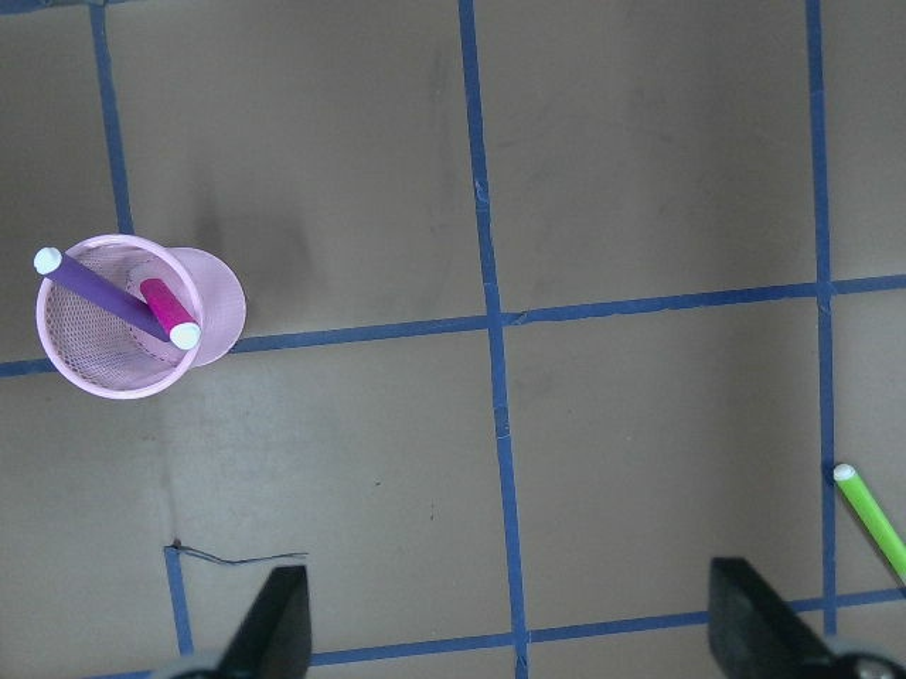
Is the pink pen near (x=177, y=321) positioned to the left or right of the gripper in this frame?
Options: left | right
left
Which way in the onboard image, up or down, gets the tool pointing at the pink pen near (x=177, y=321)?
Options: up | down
up
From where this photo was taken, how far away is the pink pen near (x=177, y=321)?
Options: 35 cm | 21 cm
35 cm
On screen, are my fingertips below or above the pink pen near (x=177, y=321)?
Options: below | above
below
